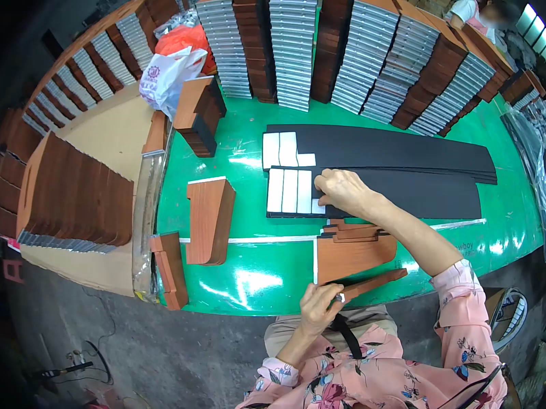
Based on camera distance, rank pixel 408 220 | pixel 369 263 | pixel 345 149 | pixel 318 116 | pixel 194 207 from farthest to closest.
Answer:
pixel 318 116 → pixel 345 149 → pixel 194 207 → pixel 369 263 → pixel 408 220

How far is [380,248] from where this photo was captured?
1.094 ft

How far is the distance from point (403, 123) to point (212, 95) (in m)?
0.481

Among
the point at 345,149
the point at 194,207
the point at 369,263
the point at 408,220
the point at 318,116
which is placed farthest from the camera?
the point at 318,116

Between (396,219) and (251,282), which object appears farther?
(251,282)

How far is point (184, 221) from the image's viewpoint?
0.437 m

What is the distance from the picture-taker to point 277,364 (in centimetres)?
30.7

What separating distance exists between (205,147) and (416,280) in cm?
55.7

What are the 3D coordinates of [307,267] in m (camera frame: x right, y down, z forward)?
(0.065, 0.123, 0.392)

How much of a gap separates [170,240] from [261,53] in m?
0.425

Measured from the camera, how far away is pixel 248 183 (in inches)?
17.36

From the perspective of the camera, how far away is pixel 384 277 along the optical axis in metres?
0.331

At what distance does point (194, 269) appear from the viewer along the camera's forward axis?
0.411m

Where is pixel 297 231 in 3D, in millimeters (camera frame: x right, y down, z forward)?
(47, 52, 408)

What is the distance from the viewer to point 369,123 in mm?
464

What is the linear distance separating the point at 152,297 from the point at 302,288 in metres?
0.327

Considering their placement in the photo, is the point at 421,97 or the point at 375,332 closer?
the point at 421,97

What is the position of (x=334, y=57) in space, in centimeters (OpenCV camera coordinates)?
(11.9, -30.8, 34.3)

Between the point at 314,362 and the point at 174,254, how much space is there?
1.258 ft

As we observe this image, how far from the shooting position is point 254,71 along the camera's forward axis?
1.323ft

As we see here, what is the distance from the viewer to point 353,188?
31.2 centimetres

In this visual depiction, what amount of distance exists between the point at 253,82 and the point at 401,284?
1.888 feet

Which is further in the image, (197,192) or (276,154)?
(276,154)
